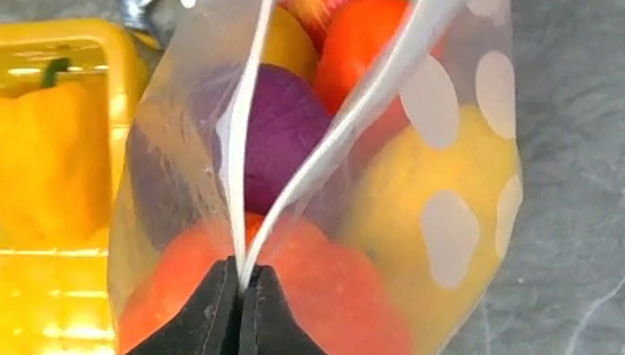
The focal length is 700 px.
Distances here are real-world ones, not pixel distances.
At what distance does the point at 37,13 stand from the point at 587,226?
31.8 centimetres

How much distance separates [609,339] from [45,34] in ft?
1.04

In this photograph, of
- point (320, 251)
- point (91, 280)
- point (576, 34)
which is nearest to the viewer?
point (320, 251)

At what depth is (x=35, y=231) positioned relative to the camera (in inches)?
13.35

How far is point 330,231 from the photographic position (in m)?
0.17

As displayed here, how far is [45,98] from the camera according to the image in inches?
12.41

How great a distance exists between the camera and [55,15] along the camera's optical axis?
15.10 inches

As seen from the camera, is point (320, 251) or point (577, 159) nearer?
point (320, 251)

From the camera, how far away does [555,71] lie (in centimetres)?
35.0

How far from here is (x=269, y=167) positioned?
0.20 meters

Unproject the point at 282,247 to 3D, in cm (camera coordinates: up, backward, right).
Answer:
(-1.5, -14.9, -0.7)

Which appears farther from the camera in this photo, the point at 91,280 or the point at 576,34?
the point at 91,280

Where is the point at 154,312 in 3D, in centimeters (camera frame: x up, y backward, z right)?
(-3.4, -17.4, -4.1)

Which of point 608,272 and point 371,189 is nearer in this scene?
point 371,189

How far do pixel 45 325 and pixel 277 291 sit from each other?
32.7cm

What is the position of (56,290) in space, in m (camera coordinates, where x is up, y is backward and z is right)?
(-0.066, -0.399, -0.151)

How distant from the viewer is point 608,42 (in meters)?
0.34

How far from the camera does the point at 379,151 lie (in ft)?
0.59

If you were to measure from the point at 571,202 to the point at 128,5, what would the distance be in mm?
253

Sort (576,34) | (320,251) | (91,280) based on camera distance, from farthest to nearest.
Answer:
1. (91,280)
2. (576,34)
3. (320,251)

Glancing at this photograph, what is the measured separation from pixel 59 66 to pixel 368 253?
23.2 centimetres

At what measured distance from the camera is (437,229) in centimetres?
19.5
